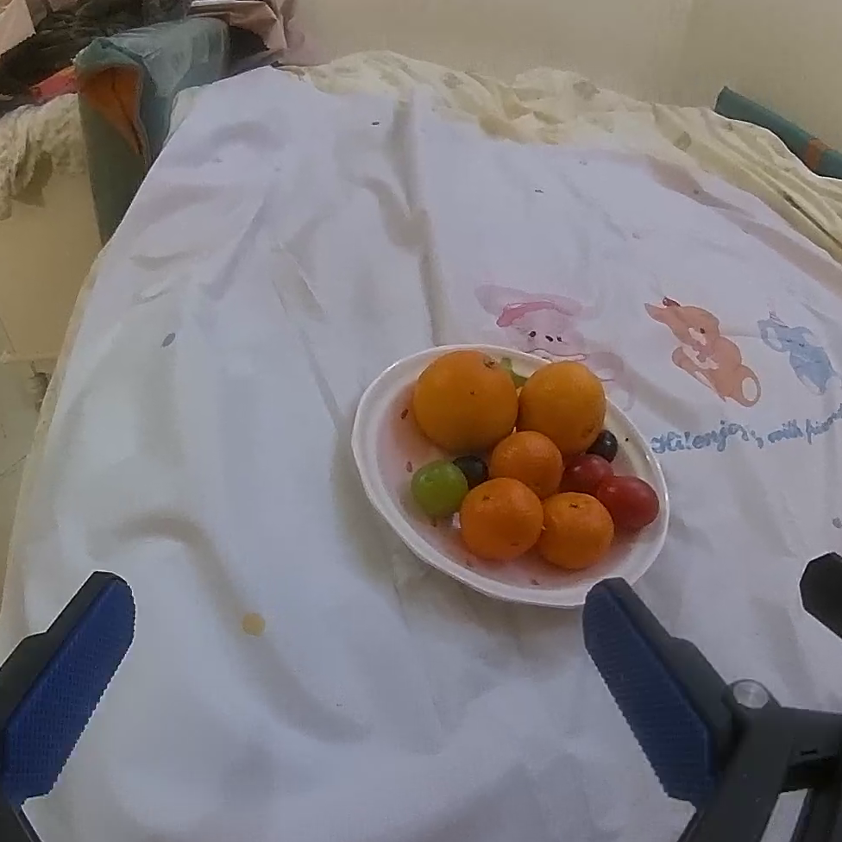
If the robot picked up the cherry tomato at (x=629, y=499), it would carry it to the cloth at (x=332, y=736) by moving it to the left in the frame.
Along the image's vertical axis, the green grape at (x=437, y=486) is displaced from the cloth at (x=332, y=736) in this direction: up.
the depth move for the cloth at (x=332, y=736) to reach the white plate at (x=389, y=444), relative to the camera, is farther
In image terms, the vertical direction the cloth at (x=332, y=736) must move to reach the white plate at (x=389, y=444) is up.
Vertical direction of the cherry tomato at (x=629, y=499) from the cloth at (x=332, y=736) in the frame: up
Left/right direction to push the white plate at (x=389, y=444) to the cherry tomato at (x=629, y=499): right.
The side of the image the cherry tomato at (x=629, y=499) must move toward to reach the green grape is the left.
